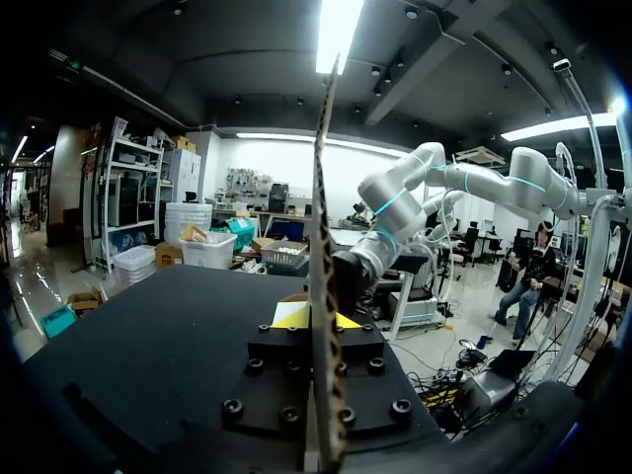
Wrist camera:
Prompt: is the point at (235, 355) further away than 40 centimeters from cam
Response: no

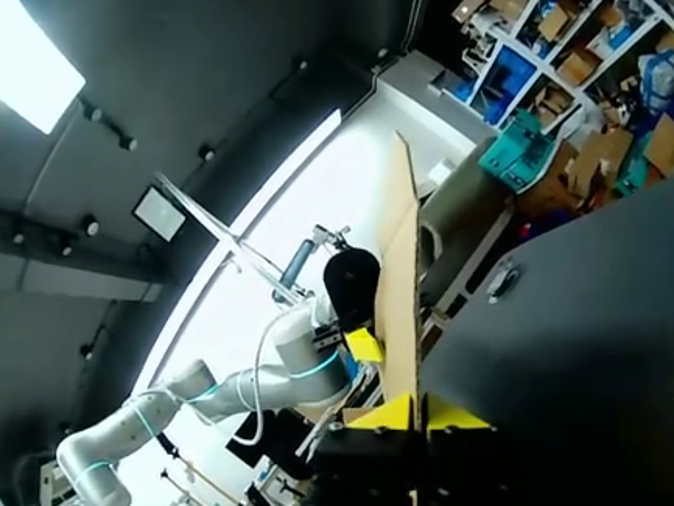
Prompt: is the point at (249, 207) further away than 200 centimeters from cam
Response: yes

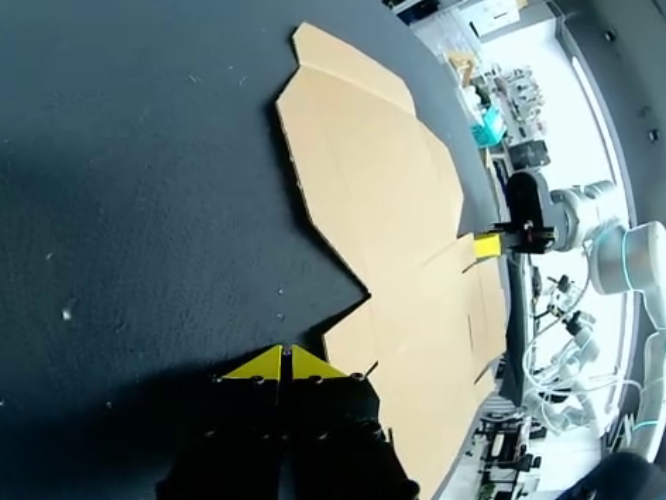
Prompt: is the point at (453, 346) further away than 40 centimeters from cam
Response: no

